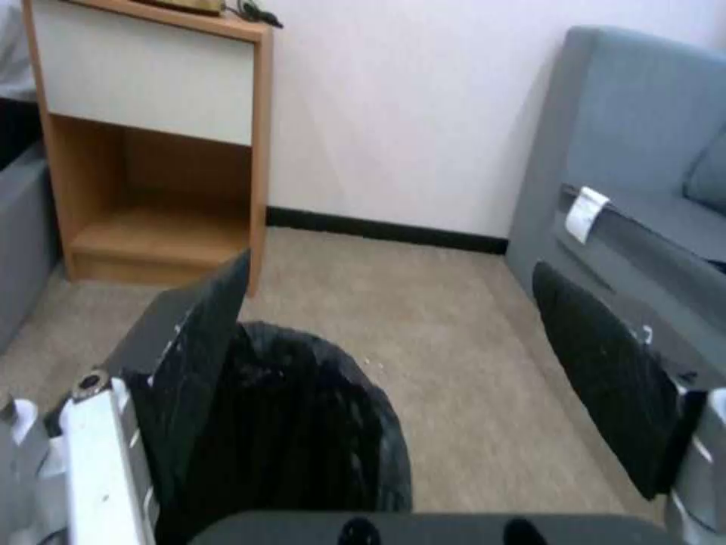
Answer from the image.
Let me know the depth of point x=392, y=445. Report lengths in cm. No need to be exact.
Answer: Around 29 cm
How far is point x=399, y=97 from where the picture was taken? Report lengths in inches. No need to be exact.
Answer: Around 43 in
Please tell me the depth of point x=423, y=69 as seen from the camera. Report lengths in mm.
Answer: Around 1071 mm
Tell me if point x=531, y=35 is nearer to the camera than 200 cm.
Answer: Yes
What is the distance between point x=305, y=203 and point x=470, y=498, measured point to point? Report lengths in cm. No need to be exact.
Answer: Around 79 cm
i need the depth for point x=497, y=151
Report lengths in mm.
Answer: Around 1200 mm
